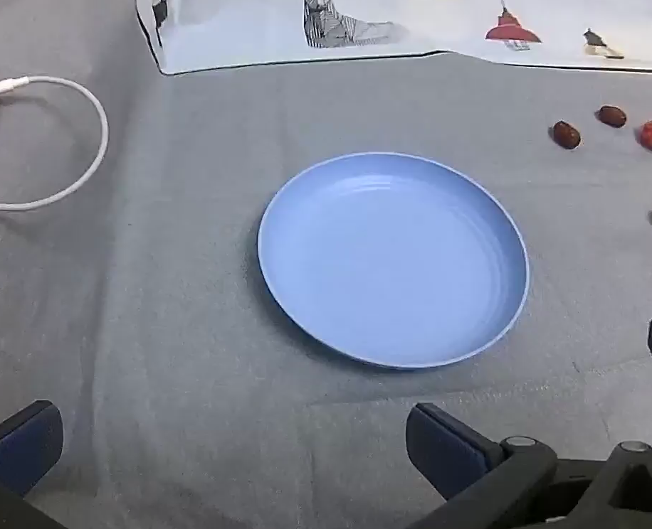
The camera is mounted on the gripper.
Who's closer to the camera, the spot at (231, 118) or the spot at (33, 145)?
the spot at (33, 145)
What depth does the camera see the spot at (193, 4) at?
0.577 m
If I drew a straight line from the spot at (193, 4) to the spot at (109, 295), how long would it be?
0.408 m
